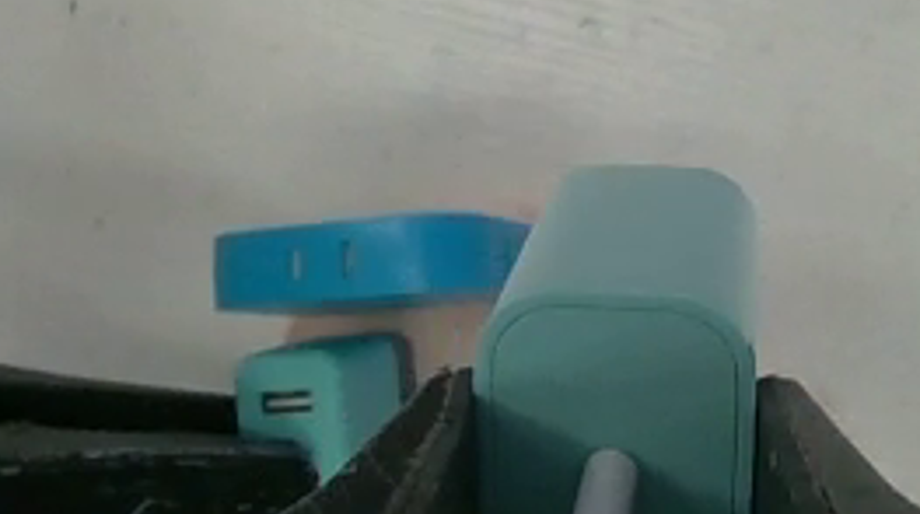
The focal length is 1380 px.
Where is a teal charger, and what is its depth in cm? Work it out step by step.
Location: (613, 347)
Edge pixels: (480, 416), (753, 416)
Apparent size = 753 − 480 = 273 px
Real size ≈ 2.7 cm
Distance = focal length × real size / apparent size = 1380 × 2.7 / 273 = 13.6 cm
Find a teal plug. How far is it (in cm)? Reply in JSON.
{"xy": [316, 396], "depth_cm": 29.7}
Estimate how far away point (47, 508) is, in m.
0.248
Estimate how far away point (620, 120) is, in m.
0.351
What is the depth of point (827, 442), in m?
0.121
